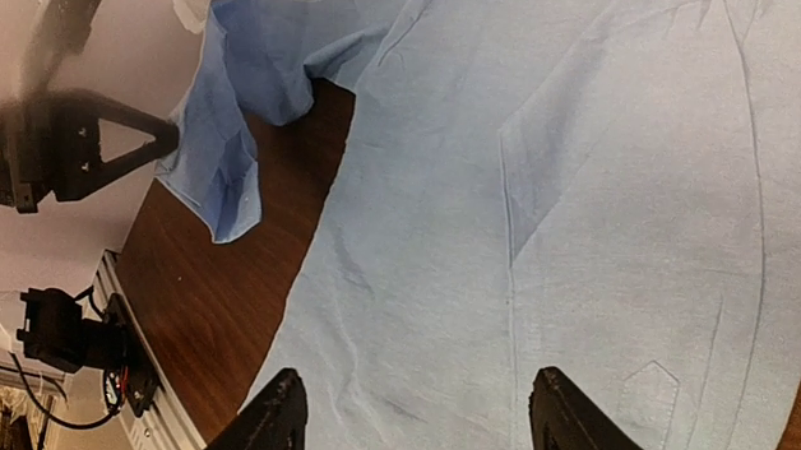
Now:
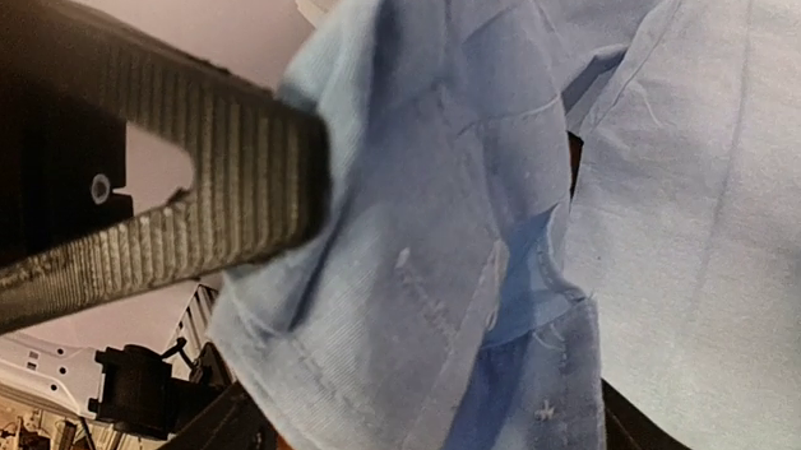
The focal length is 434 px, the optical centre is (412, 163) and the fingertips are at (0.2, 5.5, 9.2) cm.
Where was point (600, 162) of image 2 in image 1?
[366, 109]
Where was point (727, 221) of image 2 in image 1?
[448, 143]
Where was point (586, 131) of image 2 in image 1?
[358, 88]
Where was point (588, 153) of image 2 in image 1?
[359, 103]
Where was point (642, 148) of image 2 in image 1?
[395, 97]
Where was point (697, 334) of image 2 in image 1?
[422, 225]
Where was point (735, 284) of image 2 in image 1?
[450, 189]
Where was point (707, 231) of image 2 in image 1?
[434, 152]
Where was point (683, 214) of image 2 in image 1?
[418, 142]
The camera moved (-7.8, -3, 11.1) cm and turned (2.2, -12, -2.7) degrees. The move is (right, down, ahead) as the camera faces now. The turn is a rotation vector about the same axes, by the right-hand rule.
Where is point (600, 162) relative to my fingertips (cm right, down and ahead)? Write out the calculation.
In image 1: (366, 109)
Lens distortion: too large to triangulate
Depth: about 25.6 cm
Right of the camera: about 11.9 cm
Down from the camera: about 0.0 cm
From the fingertips = (right, down, depth) - fingertips = (11.9, 0.0, 25.6) - (0.2, 5.5, 9.2) = (11.7, -5.5, 16.4) cm
Between the fingers? no
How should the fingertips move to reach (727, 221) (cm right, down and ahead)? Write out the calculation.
In image 1: (448, 143)
Lens distortion: too large to triangulate
Depth: about 18.6 cm
Right of the camera: about 16.7 cm
Down from the camera: about 3.1 cm
From the fingertips = (right, down, depth) - fingertips = (16.7, 3.1, 18.6) - (0.2, 5.5, 9.2) = (16.5, -2.4, 9.4) cm
Between the fingers? no
